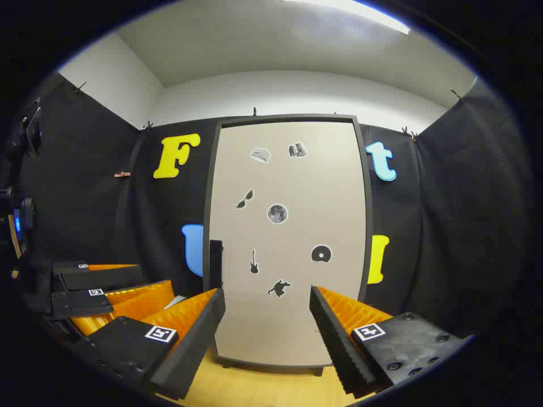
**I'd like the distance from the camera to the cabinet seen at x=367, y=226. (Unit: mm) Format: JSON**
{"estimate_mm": 339}

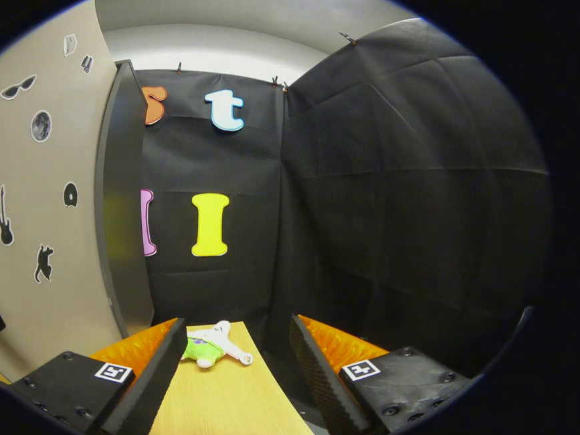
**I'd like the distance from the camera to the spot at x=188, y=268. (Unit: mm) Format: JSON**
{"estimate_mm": 796}

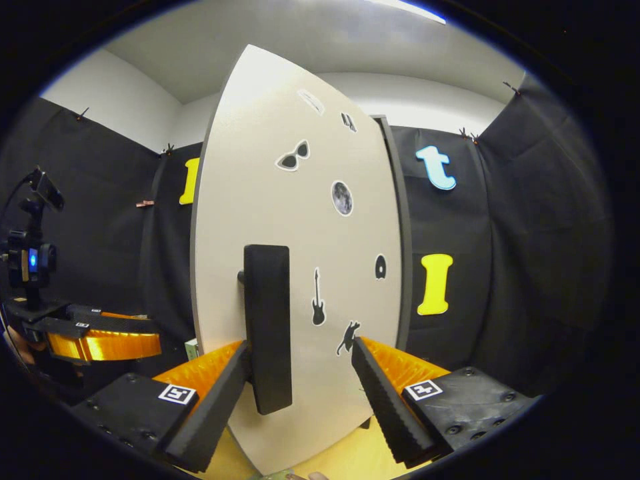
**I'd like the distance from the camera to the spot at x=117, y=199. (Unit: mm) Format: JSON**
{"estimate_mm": 648}

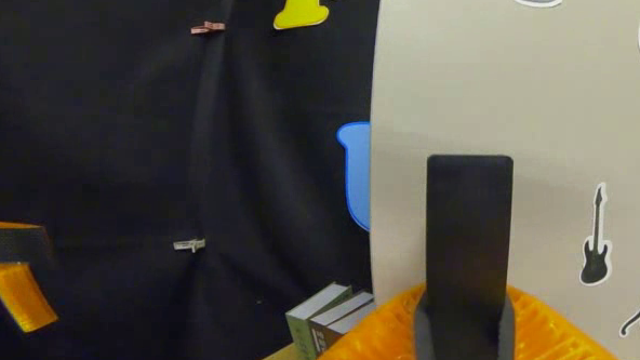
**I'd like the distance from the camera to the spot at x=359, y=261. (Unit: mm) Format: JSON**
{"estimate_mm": 785}

